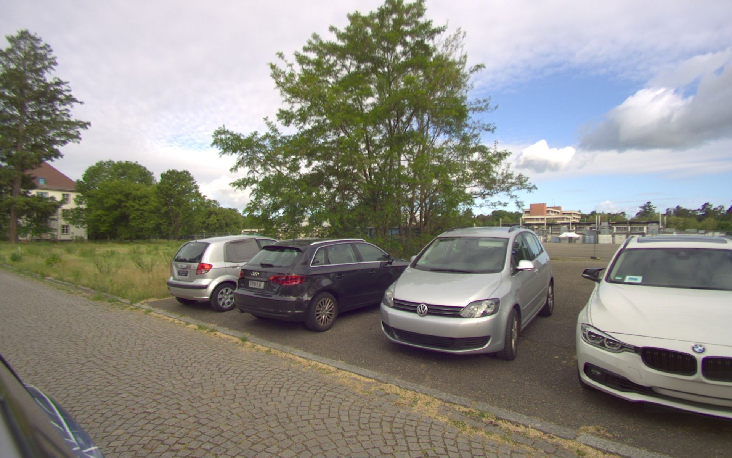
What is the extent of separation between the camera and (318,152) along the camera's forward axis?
12.2 m

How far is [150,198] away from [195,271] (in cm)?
6742

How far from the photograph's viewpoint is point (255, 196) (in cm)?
1116

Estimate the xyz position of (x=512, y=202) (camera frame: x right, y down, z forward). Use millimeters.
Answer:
(6103, -992, 15288)

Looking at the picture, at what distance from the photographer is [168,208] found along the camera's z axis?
6154 cm

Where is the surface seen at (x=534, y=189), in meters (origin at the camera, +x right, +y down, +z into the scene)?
(6.83, -1.44, 14.91)

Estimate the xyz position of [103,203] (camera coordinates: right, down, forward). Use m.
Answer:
(-42.99, -4.00, 63.79)

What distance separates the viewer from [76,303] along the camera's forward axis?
30.5 ft

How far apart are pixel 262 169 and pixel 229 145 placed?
1.29 metres

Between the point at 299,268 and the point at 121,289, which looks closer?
the point at 299,268

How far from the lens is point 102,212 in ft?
217

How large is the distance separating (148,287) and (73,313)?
2.10m

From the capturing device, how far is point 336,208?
42.2 feet

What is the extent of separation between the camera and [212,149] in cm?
1171

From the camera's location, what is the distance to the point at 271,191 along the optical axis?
1109 centimetres

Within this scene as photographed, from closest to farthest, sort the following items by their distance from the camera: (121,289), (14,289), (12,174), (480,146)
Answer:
(121,289) → (14,289) → (480,146) → (12,174)

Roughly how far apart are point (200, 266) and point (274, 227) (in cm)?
535

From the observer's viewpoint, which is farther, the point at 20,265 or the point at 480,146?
the point at 20,265

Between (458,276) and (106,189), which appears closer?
(458,276)

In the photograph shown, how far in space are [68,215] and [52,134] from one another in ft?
108

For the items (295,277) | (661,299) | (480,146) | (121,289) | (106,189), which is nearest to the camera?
(661,299)

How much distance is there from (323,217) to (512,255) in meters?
6.16

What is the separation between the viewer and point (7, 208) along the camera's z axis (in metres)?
53.1
